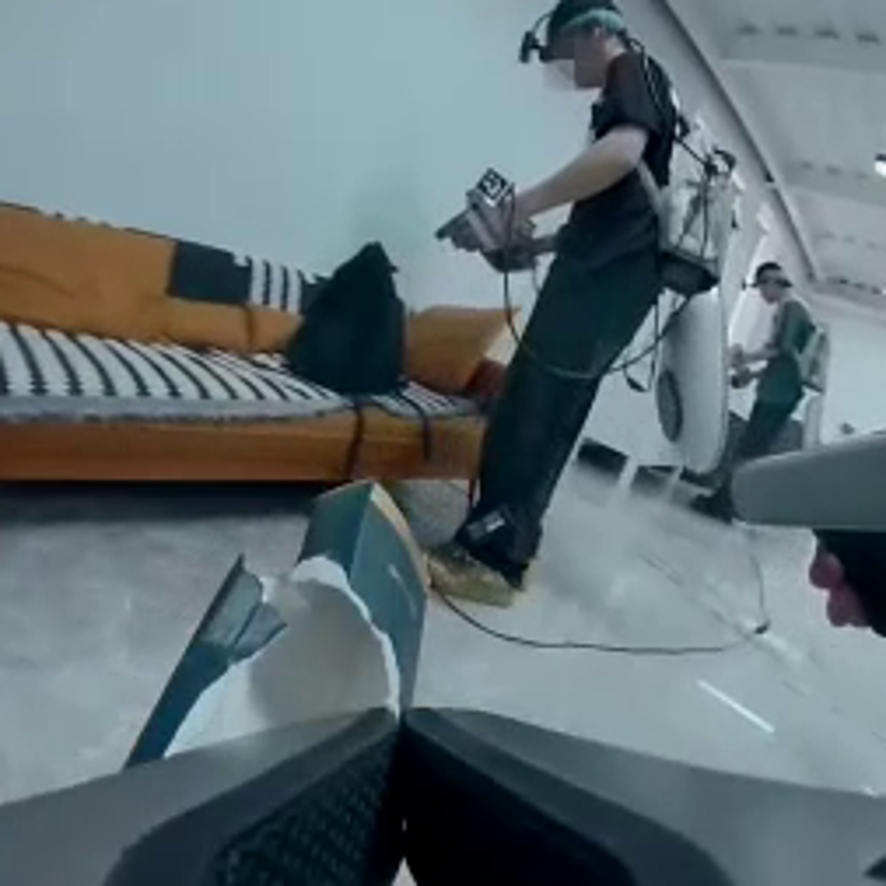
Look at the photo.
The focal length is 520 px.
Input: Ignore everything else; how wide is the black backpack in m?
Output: 0.27 m.
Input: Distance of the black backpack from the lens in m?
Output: 1.33 m.
